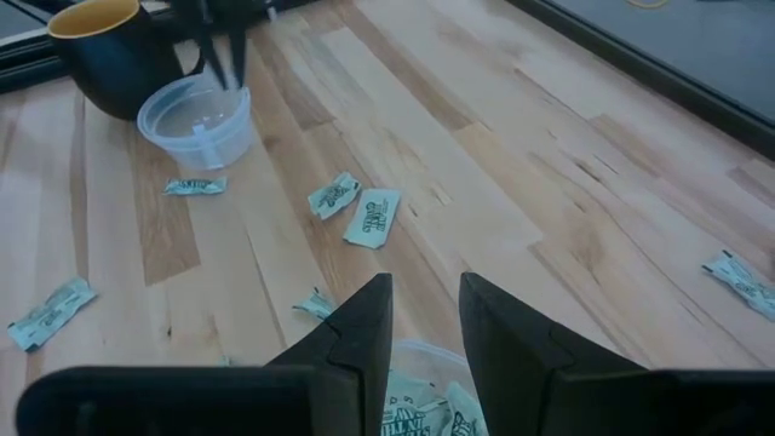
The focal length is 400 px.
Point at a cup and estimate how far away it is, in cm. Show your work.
Pixel: (119, 58)
Edge pixels: (76, 82), (151, 23)
Size in the image = √((151 − 76)² + (82 − 23)²) = 95 px
True size ≈ 9.9 cm
Depth = focal length × true size / size in the image = 400 × 9.9 / 95 = 41.7 cm
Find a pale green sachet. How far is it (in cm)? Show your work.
Pixel: (367, 231)
Edge pixels: (356, 210), (392, 222)
Size in the image = √((392 − 356)² + (222 − 210)²) = 38 px
True size ≈ 3.4 cm
Depth = focal length × true size / size in the image = 400 × 3.4 / 38 = 35.8 cm
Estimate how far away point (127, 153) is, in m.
0.428
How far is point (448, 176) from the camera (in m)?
0.373
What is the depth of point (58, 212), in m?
0.380
